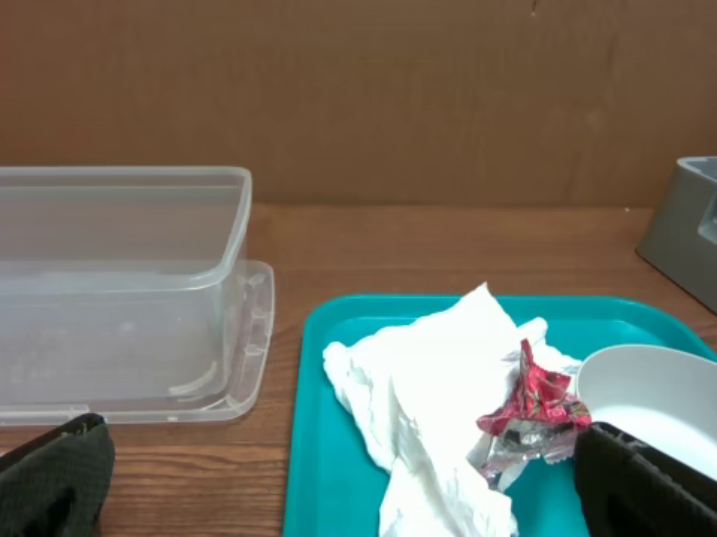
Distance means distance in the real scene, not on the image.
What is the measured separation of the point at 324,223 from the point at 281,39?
7.96 inches

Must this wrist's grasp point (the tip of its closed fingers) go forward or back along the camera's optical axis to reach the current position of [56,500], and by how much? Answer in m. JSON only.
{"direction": "back", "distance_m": 0.019}

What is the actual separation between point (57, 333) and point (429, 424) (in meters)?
0.212

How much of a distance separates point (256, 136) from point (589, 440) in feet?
1.761

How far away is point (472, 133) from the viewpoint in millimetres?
578

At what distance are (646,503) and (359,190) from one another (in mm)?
552

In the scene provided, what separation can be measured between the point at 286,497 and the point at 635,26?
0.581 meters

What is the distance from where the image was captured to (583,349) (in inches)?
14.84

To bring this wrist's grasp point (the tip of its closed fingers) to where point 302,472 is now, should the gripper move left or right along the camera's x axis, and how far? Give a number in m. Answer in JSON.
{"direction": "left", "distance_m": 0.027}

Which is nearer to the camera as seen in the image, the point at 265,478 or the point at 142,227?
the point at 265,478

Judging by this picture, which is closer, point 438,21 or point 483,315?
point 483,315

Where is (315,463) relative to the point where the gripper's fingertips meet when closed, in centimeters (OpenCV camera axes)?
(-2.1, 7.7, 18.1)

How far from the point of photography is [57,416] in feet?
0.957

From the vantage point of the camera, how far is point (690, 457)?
0.943ft

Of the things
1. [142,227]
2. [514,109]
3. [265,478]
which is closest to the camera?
[265,478]

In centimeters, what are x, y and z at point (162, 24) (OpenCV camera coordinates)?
(-20.5, -25.5, 49.9)

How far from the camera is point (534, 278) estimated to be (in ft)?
1.551

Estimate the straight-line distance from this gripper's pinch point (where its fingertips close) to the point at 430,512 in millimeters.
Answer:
169

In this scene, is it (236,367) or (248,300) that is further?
(248,300)

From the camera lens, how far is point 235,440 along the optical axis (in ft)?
0.951

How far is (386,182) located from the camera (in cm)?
60.5

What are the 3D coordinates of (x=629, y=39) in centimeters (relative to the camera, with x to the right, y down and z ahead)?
(29.8, -25.2, 53.5)

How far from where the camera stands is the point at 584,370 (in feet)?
0.968

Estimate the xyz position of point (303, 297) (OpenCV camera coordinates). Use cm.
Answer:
(-4.8, 2.6, 42.7)

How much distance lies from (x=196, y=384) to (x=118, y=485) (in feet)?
0.230

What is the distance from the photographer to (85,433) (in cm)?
8.4

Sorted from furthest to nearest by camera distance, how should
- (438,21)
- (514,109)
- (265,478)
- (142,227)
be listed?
(514,109) > (438,21) > (142,227) > (265,478)
